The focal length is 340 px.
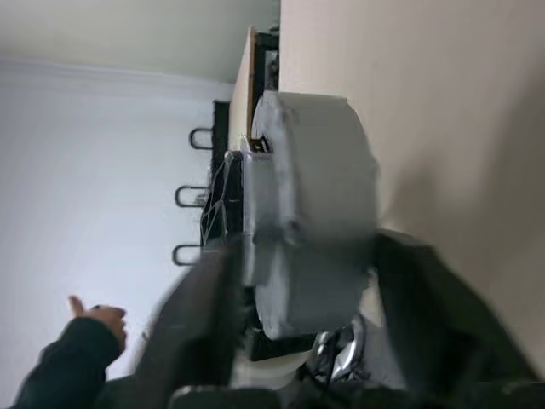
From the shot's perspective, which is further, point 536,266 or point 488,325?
point 536,266

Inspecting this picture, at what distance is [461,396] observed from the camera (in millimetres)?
55

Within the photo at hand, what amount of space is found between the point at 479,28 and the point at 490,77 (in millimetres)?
25

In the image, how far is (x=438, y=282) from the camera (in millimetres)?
75

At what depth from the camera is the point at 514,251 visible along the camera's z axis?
0.445 feet

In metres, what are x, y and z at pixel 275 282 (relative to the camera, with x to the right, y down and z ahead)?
(0.002, 0.024, 0.101)

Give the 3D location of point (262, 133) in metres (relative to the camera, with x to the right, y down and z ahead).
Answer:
(-0.002, -0.024, 0.116)

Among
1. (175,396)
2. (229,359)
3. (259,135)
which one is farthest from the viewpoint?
(259,135)

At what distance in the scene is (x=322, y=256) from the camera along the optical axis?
0.09 metres

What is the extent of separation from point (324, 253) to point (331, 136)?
32mm

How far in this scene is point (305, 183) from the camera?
0.286 ft

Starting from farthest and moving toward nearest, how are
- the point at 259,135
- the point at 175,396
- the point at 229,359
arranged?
1. the point at 259,135
2. the point at 229,359
3. the point at 175,396

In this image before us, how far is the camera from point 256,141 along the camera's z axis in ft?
0.36

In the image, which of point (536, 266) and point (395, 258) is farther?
point (536, 266)

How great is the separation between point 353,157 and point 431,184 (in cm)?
11.3

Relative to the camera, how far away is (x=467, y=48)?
0.16m

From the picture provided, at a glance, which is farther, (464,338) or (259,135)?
(259,135)

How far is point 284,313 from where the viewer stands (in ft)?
0.32

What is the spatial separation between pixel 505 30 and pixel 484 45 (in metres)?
0.01

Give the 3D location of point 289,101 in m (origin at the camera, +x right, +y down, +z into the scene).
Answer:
(0.007, -0.031, 0.101)

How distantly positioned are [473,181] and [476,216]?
0.055 ft

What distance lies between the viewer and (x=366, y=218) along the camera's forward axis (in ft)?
0.30

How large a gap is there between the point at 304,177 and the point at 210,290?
0.120ft
